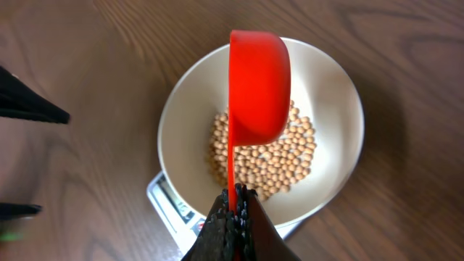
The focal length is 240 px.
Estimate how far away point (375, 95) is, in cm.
26.7
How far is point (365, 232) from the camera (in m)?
0.23
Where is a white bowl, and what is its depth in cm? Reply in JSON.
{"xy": [324, 94], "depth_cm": 20.8}
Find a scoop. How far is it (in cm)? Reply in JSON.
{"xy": [258, 54], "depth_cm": 10.2}
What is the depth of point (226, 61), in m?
0.23
